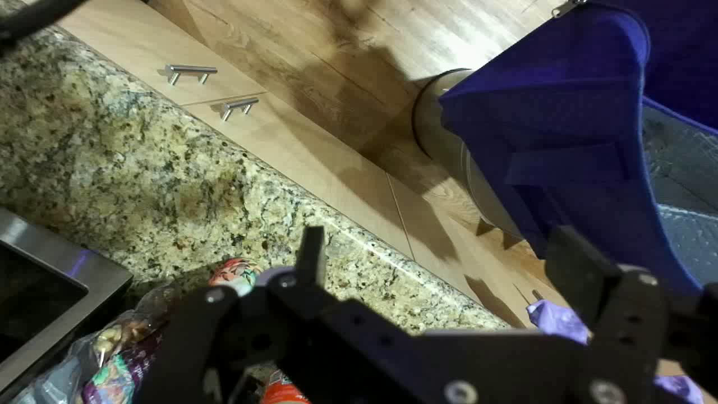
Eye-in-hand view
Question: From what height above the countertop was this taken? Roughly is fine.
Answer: 46 centimetres.

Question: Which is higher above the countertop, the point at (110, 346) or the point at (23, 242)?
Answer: The point at (110, 346).

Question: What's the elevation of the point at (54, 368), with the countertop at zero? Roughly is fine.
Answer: 15 centimetres.

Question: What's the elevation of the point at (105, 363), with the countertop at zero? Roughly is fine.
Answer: 11 centimetres.

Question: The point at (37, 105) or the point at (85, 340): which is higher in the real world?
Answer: The point at (85, 340).

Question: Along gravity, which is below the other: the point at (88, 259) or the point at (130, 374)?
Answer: The point at (88, 259).

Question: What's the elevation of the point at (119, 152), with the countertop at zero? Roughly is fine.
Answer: 0 centimetres.

